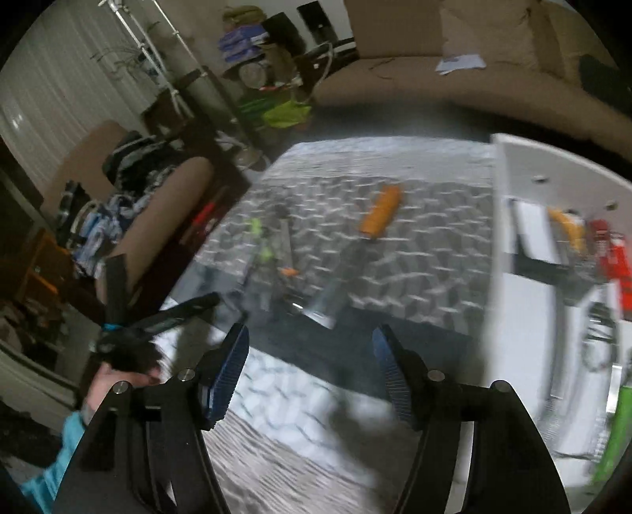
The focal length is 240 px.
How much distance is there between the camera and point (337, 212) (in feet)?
1.29

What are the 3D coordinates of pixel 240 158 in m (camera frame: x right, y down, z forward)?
(-0.375, -0.551, 1.178)

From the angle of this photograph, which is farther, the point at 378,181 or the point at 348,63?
the point at 348,63

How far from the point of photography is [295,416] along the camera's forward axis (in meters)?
0.24

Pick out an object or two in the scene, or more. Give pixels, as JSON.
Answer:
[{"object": "white box", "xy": [525, 316]}]

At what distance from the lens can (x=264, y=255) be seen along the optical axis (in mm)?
403

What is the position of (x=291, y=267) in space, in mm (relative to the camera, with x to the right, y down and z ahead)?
(-29, 7, 365)

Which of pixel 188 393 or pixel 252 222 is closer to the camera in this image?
pixel 188 393

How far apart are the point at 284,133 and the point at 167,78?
2.563ft

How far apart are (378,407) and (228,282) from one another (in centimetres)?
30.4

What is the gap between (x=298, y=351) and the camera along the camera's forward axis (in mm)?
285

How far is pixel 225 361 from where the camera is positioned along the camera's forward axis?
0.09 m

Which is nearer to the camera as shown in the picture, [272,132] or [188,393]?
[188,393]

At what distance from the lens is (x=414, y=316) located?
0.25 metres

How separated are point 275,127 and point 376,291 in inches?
54.10

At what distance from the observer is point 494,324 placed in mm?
203

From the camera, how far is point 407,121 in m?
0.80

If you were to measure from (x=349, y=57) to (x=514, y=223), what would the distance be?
143.3 centimetres
